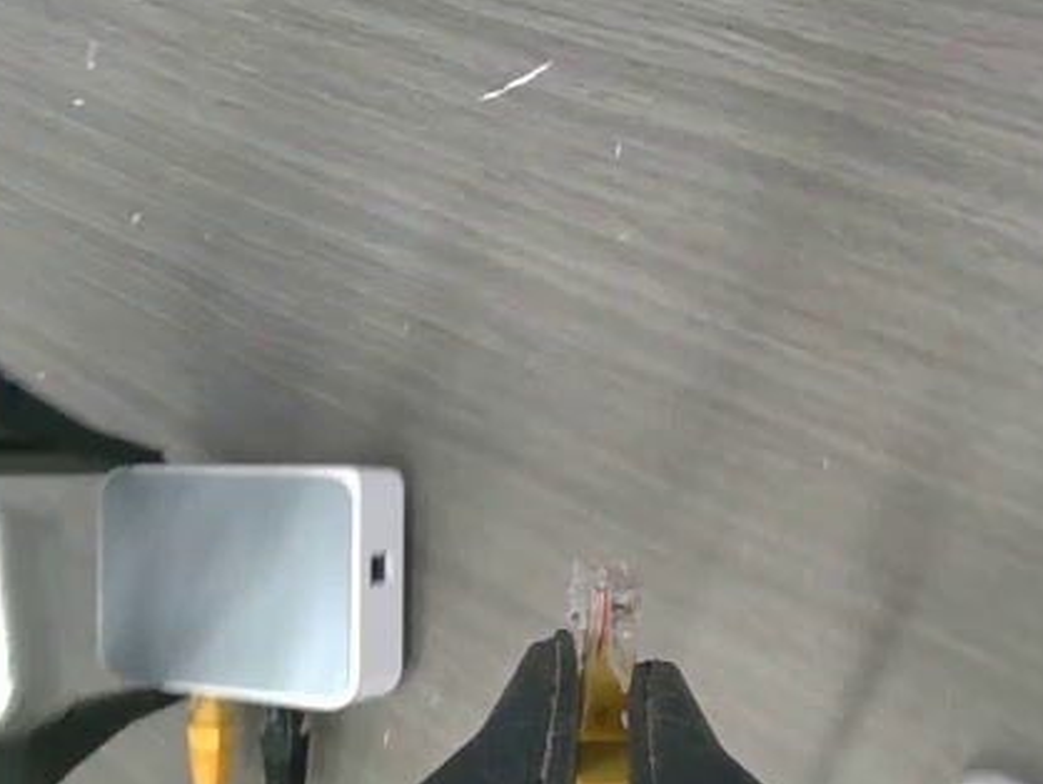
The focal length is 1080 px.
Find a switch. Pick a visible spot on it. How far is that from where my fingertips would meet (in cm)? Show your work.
Where the fingertips would meet: pixel (607, 675), depth ≈ 14.9 cm
Switch: pixel (240, 583), depth ≈ 32.7 cm
Ahead = object depth - fingertip depth = 32.7 - 14.9 = 17.8 cm
Right of the fingertips ≈ -11.5 cm
Down from the fingertips ≈ -0.8 cm
Total distance = √(ahead² + right² + down²) = √(17.8² + (-11.5)² + (-0.8)²) = 21.2 cm
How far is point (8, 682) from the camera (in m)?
0.20
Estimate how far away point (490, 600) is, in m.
0.32
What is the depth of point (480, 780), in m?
0.10
